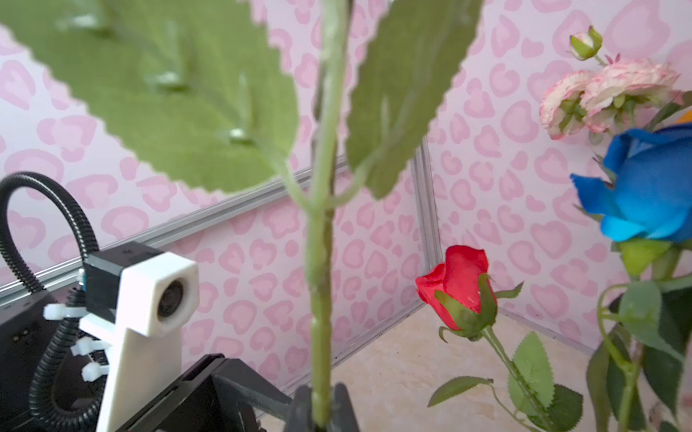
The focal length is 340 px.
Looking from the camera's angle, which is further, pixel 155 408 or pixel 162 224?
pixel 162 224

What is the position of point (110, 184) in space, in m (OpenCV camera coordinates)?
(-0.399, -0.050, 0.537)

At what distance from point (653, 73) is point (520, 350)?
288mm

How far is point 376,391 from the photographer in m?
0.67

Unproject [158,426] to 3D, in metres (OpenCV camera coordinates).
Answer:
(-0.091, 0.095, 0.156)

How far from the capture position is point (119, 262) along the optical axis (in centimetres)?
15.5

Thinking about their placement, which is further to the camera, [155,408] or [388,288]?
[388,288]

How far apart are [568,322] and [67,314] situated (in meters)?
0.81

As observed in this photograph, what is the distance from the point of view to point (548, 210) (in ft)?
2.20

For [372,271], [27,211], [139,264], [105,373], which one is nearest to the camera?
[139,264]

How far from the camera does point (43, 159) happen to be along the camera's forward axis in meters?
0.48

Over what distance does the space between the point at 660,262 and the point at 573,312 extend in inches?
25.71

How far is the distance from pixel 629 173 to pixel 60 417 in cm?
29.7

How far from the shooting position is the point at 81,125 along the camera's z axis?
502 millimetres

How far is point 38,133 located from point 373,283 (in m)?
0.73

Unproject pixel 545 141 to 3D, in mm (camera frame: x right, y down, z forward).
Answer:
(351, -125, 633)

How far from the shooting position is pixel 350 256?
32.91 inches

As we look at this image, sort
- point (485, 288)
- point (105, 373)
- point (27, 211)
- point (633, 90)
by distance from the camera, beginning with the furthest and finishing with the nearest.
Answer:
point (27, 211) → point (633, 90) → point (485, 288) → point (105, 373)

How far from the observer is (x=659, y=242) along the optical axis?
144 mm

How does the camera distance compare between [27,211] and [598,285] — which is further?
[598,285]

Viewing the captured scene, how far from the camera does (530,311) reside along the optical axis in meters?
0.78

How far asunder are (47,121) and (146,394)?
518 millimetres

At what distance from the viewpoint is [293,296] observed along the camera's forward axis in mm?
768
